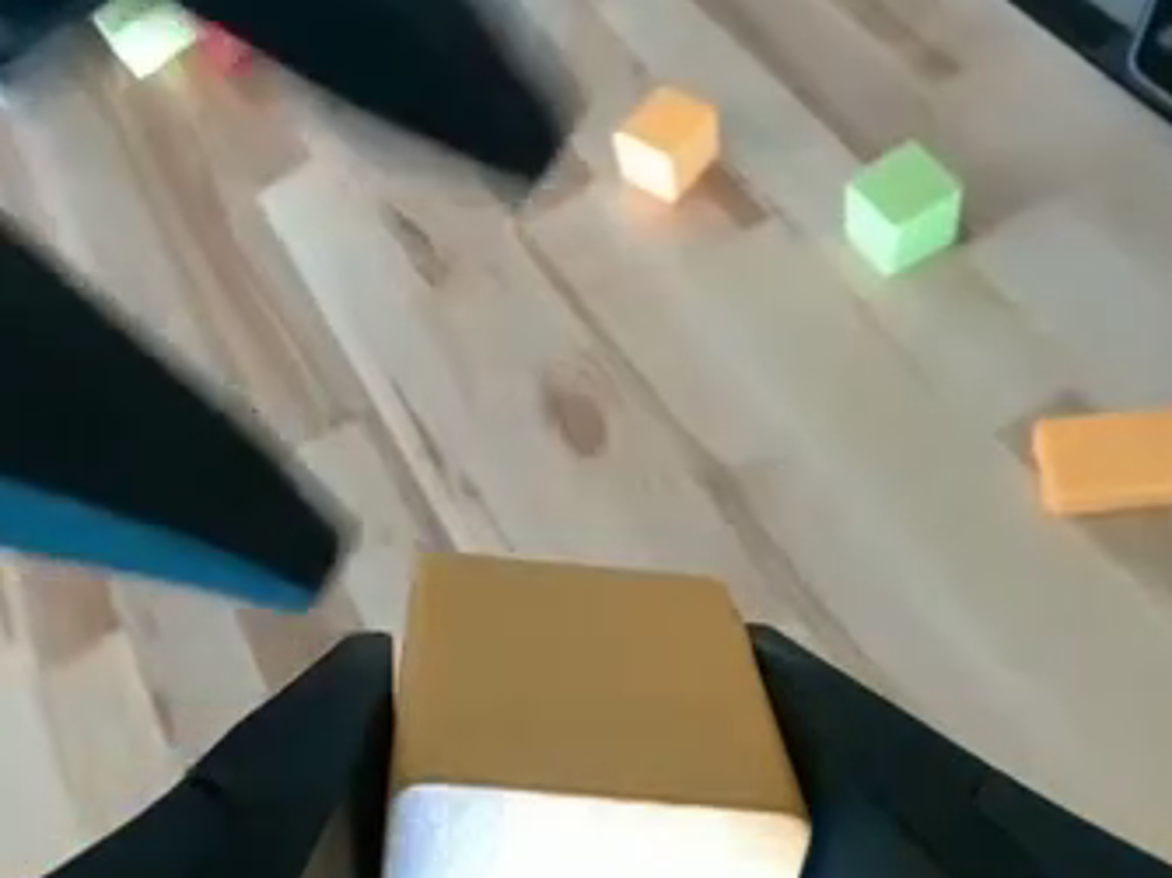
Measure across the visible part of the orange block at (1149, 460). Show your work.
Actual size ≈ 3.0 cm
Endpoints: (1145, 413), (1153, 504)
Size in pixels = √((1153 − 1145)² + (504 − 413)²) = 91 px
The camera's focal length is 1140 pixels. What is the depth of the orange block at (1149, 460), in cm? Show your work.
Distance = focal length × actual size / size in pixels = 1140 × 3.0 / 91 = 37.6 cm
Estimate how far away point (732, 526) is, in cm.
40.6
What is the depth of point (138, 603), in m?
0.46
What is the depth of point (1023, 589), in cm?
36.9
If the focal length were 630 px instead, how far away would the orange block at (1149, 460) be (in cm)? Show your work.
Distance = focal length × actual size / size in pixels = 630 × 3.0 / 91 = 20.8 cm
